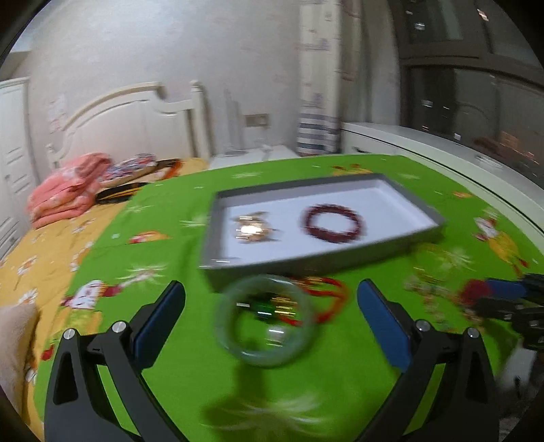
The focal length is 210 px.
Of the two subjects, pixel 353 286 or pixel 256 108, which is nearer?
pixel 353 286

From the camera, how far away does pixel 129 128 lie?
3.710ft

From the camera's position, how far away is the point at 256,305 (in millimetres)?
168

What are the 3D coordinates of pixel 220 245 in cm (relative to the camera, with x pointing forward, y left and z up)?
(24.5, 6.0, -2.6)

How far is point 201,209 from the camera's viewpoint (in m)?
0.34

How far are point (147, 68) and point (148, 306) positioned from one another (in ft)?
5.40

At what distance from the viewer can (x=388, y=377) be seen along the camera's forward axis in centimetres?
10.3

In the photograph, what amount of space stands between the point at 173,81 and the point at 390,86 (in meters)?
1.37

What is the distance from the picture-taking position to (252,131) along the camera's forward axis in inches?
53.83

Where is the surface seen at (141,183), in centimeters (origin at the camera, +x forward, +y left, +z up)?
(89.9, 65.1, 20.4)

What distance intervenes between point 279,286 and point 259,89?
1.43 m

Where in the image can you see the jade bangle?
(263,320)

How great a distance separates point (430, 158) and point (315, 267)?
54.9 cm

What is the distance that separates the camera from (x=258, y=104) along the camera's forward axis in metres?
1.27

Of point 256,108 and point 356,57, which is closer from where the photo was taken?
point 356,57

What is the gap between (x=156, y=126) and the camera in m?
1.18

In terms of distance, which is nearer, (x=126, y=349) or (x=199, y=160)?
(x=126, y=349)

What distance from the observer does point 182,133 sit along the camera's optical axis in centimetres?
124.8
